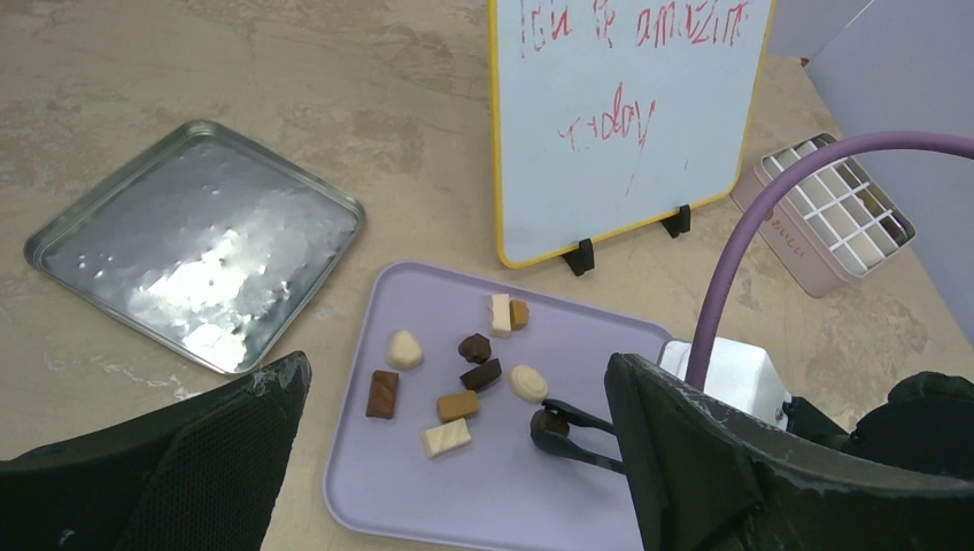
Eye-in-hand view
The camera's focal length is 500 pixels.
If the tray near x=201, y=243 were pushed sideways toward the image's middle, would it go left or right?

Right.

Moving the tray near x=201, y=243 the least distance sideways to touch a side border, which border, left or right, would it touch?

Left.

